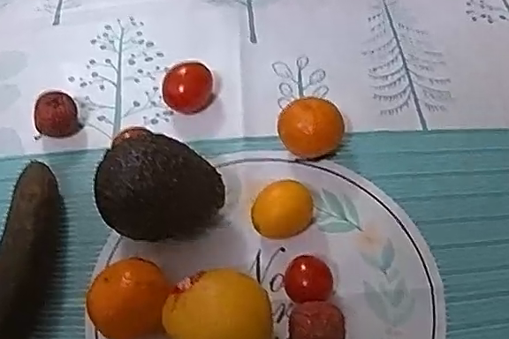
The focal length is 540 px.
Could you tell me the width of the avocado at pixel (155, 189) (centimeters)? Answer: 7.0
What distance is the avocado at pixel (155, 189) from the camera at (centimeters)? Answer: 27.1
